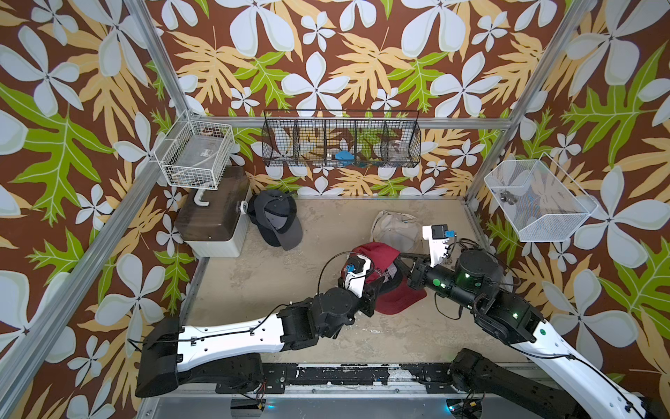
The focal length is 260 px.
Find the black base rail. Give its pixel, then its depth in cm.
(438, 378), 75.7 cm
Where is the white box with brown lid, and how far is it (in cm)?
(210, 222), 93.5 cm
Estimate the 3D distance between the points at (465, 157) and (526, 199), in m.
0.330
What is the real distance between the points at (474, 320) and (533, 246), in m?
0.583
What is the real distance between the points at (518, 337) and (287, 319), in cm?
42.0
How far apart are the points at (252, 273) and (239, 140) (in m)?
0.531
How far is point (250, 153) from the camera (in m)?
1.075
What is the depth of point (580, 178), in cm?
69.5
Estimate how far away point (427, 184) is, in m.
1.213
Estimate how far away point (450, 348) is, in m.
0.822
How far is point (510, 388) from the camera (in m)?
0.568
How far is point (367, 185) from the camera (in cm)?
122.1
